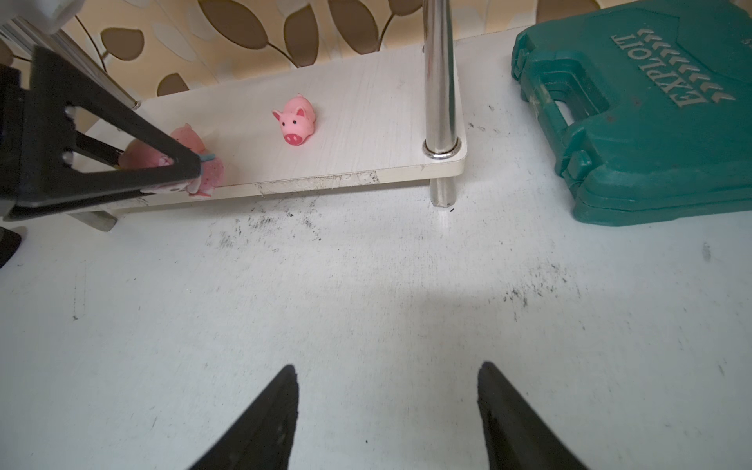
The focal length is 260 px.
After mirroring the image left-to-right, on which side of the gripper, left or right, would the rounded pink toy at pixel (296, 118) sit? right
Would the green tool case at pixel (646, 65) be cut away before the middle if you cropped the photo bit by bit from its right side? yes
